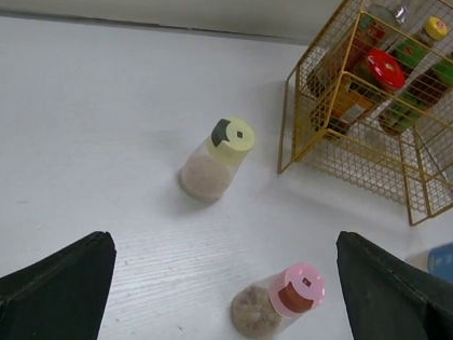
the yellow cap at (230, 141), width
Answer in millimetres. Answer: Looks like 44 mm.
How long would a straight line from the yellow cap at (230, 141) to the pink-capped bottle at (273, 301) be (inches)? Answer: Close to 6.8 in.
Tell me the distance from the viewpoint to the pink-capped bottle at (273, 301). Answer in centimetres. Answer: I'd say 41.8 cm.
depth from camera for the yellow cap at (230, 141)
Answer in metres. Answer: 0.458 m from the camera.
